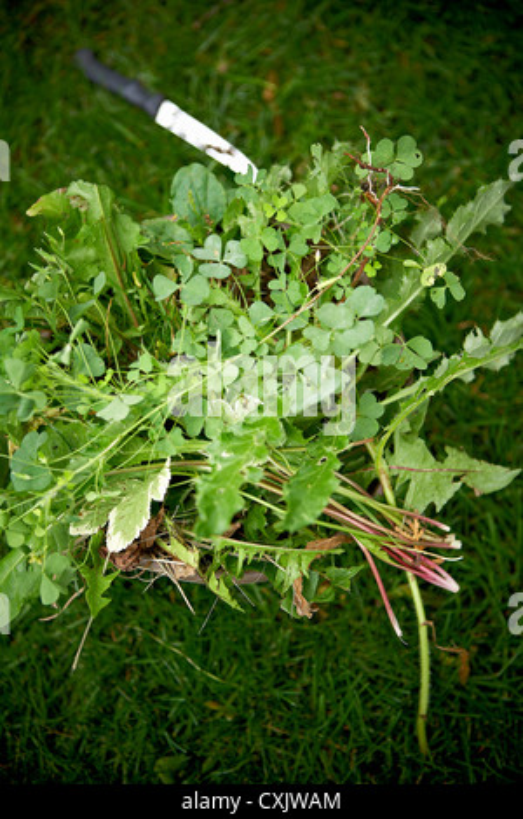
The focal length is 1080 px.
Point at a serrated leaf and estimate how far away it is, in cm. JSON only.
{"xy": [227, 480], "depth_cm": 69.3}
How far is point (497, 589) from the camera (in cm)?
106.1
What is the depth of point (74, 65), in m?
1.157
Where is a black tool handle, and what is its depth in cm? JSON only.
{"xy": [117, 82], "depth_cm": 112.0}
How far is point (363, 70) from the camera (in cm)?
114.2
